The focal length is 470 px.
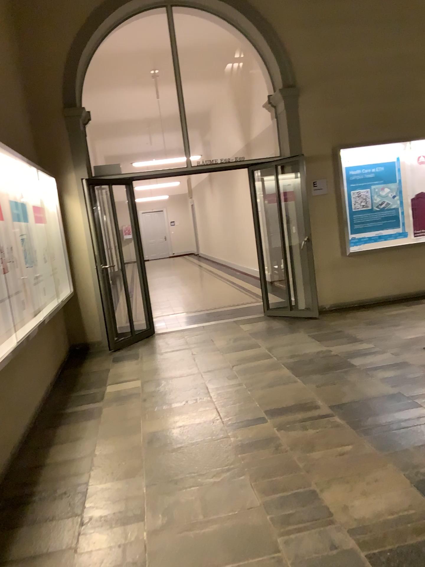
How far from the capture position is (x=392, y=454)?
266 cm

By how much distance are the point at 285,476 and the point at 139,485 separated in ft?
2.71

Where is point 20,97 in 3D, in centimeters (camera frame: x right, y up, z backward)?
(-191, 179, -468)

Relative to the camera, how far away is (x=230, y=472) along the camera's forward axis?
2686mm

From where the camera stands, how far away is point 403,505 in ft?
7.28

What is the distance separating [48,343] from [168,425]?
169cm

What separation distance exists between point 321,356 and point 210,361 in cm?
110

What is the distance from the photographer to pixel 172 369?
466 centimetres

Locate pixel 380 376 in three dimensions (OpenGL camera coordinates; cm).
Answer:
(138, -81, -382)

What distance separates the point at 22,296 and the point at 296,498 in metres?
2.57

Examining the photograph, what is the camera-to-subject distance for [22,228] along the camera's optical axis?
3930 mm

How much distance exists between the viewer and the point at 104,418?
367 cm

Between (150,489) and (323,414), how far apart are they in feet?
4.32

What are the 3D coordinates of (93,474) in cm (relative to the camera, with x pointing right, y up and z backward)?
(-72, -119, -285)

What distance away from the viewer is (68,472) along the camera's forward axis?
115 inches

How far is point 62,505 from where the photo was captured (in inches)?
101

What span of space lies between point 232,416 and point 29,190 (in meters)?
2.67

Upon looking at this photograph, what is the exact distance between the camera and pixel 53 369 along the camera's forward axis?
4699mm
